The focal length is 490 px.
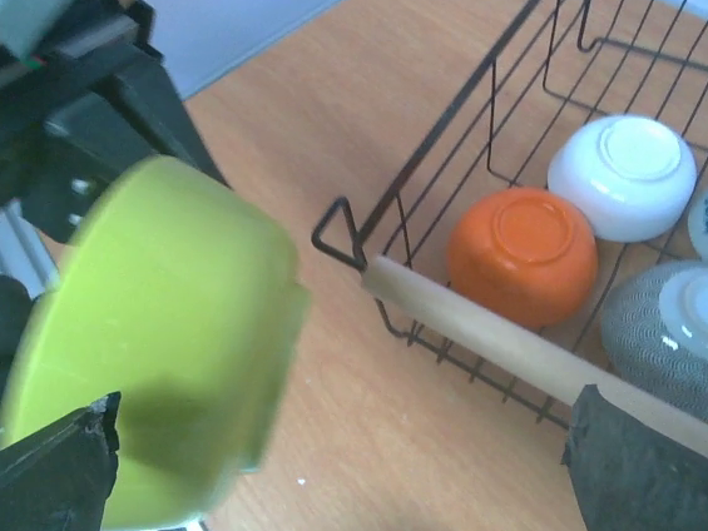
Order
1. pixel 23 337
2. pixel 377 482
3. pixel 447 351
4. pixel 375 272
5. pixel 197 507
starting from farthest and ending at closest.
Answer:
pixel 447 351 → pixel 377 482 → pixel 23 337 → pixel 375 272 → pixel 197 507

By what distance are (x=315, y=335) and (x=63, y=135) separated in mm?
303

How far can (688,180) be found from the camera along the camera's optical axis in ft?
1.249

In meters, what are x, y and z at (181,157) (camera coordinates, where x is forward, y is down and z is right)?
(0.170, -0.038, -0.061)

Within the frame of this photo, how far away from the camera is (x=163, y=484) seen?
0.350 ft

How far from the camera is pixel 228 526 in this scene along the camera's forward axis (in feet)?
1.188

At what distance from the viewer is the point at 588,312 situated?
40.0 centimetres

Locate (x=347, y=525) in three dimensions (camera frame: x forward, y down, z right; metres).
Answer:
(0.353, 0.186, -0.005)

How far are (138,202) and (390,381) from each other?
316mm

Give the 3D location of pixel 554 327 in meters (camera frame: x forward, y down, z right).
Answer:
(0.397, 0.049, 0.159)

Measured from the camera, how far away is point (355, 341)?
417 millimetres

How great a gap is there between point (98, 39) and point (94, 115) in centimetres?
3.9

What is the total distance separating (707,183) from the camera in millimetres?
436

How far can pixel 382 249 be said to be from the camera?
17.90 inches

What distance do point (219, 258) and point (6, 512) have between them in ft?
0.205

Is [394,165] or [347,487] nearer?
[347,487]

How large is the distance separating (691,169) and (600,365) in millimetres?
166

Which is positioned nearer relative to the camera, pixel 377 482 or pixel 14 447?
pixel 14 447

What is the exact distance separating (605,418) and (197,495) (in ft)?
0.281

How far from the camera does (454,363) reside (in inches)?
15.64

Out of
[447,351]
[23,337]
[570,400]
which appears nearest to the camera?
[570,400]

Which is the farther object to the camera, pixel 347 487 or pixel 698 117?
pixel 698 117

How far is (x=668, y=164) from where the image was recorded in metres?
0.378
